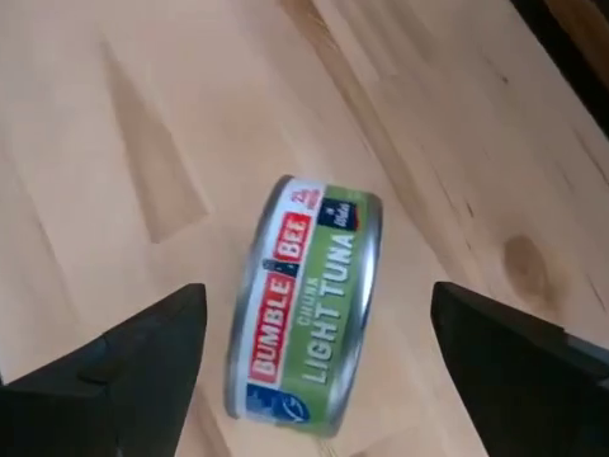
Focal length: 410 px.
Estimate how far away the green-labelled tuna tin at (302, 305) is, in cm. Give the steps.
Physical size: about 7.2 cm
Edges: (278, 424), (327, 186)
Size in pixels = sqrt((327 - 278)^2 + (424 - 186)^2) = 243 px
Depth = focal length * physical size / size in pixels = 410 * 7.2 / 243 = 12.1 cm
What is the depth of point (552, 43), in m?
0.182
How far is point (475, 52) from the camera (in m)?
0.189
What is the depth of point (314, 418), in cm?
11.5
